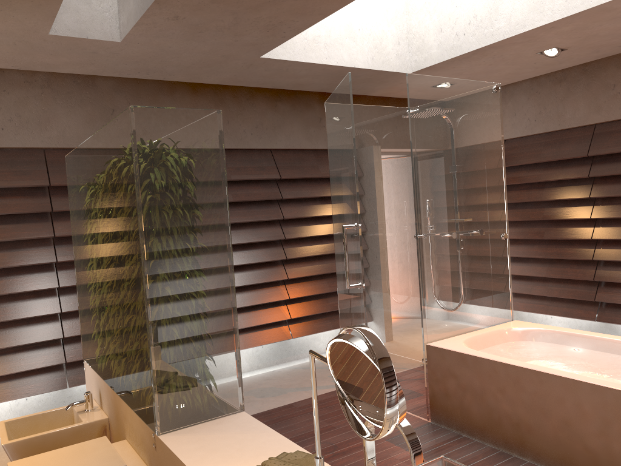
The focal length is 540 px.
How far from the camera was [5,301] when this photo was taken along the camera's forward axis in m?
3.87

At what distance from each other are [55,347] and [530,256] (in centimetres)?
442

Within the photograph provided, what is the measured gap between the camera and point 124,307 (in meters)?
2.22

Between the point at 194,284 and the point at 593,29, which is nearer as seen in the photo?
the point at 194,284

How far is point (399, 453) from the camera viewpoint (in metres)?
3.02

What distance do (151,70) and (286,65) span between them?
0.99m

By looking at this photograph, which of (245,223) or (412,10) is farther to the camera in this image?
(245,223)

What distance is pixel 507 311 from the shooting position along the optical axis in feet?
12.7

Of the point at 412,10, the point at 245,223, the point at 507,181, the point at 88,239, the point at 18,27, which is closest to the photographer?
the point at 88,239

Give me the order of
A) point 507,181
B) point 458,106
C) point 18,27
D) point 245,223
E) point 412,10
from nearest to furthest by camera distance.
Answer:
1. point 18,27
2. point 458,106
3. point 412,10
4. point 245,223
5. point 507,181

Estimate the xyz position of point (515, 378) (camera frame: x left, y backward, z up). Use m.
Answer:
(-1.09, -2.86, -0.77)

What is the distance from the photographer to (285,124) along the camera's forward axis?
203 inches

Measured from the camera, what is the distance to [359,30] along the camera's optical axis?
4.30 metres

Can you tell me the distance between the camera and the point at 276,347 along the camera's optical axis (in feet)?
17.1

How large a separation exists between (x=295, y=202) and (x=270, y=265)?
0.66m

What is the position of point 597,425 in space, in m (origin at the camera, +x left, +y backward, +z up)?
(-1.33, -2.50, -0.89)

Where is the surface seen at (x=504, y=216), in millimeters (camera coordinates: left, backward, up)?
(-1390, -3845, 115)

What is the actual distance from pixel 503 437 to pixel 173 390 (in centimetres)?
191

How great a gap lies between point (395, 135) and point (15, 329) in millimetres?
3262

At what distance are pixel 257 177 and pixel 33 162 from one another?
5.96 ft

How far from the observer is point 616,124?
4.78 m

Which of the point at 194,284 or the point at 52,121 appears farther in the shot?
the point at 52,121

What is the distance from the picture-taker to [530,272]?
5.49 m
